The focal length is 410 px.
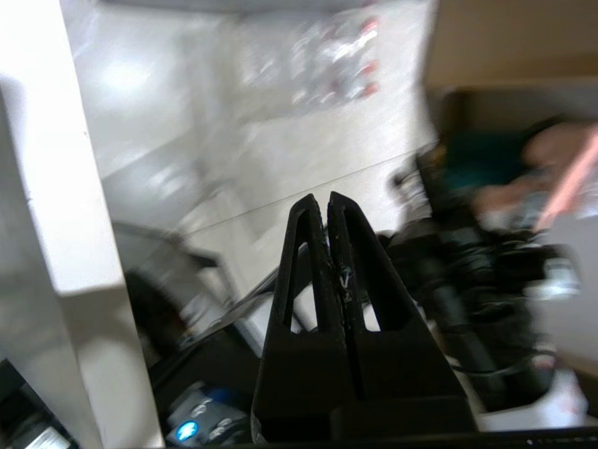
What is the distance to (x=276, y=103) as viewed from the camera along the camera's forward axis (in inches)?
45.56

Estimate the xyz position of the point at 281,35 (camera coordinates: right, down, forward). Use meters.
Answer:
(-0.050, -0.503, 1.086)

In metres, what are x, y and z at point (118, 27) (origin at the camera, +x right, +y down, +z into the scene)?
(-0.384, -0.414, 0.852)

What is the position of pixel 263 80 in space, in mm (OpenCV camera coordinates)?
(-103, -398, 1124)

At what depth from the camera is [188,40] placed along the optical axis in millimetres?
975

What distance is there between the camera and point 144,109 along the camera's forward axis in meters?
0.93

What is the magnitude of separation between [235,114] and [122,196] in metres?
0.38

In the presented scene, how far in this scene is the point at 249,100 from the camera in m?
1.13

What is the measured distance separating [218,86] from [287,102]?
204mm

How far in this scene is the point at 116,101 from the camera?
87.6 cm

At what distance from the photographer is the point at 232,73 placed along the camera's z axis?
1079 millimetres

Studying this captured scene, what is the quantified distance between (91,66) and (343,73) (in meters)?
0.66

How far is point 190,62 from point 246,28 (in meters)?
0.20

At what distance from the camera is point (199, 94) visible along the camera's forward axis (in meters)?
1.02

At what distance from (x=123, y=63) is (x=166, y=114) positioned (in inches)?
5.52

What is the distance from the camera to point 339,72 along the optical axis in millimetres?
1166

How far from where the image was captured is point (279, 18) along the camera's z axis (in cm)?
106.9
